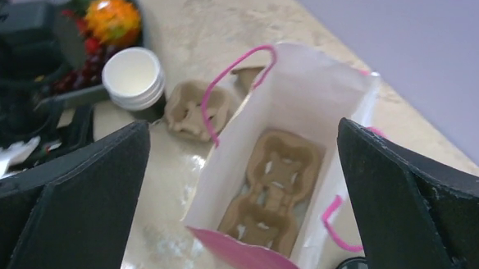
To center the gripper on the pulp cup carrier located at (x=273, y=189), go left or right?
right

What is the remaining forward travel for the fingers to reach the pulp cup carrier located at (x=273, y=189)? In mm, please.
about 118 millimeters

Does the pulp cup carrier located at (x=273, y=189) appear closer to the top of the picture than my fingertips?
no

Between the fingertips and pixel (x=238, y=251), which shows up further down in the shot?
pixel (x=238, y=251)

